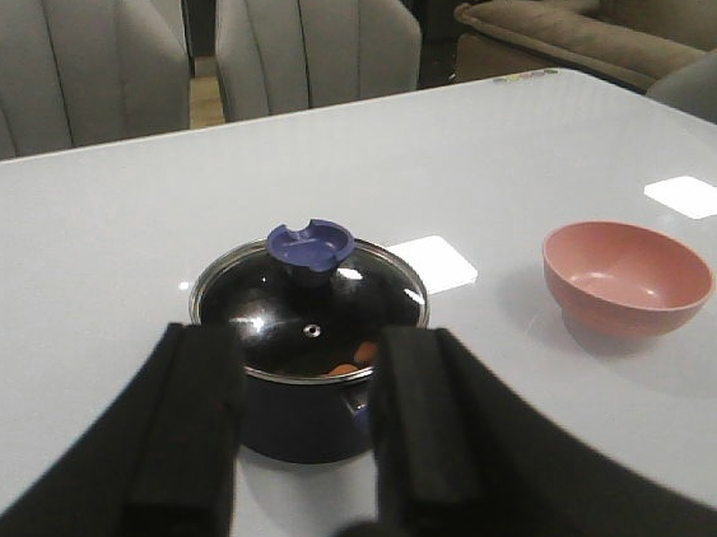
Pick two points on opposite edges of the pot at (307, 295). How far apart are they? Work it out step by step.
Actual size ≈ 16.5 cm
Edges: (245, 445), (345, 229)
Size in the image = √((345 − 245)² + (445 − 229)²) = 238 px
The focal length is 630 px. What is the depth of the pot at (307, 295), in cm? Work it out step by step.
Distance = focal length × actual size ÷ size in the image = 630 × 16.5 ÷ 238 = 43.7 cm
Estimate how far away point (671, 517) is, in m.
0.069
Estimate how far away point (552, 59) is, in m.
1.570
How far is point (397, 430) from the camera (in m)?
0.094
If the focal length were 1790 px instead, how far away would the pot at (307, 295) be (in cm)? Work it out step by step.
Distance = focal length × actual size ÷ size in the image = 1790 × 16.5 ÷ 238 = 124.1 cm
